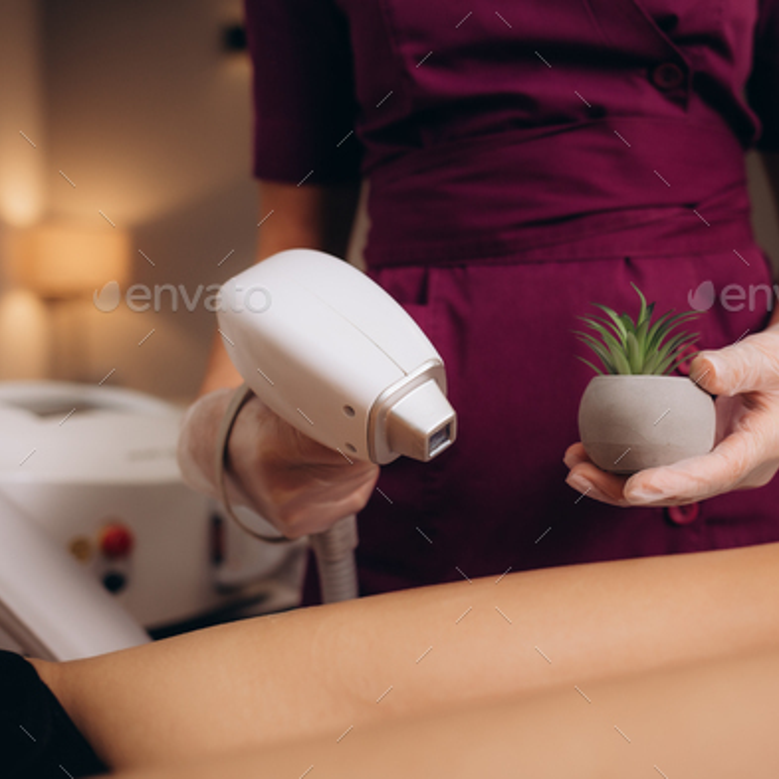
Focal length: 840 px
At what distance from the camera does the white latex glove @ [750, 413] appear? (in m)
0.494
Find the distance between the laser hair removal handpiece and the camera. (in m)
0.429
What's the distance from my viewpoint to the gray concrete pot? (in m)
0.441
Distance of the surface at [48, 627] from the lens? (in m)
0.587
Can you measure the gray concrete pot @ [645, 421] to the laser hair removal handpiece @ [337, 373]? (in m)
0.162
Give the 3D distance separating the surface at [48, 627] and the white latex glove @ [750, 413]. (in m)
0.495
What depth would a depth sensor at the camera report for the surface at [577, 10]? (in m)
0.563
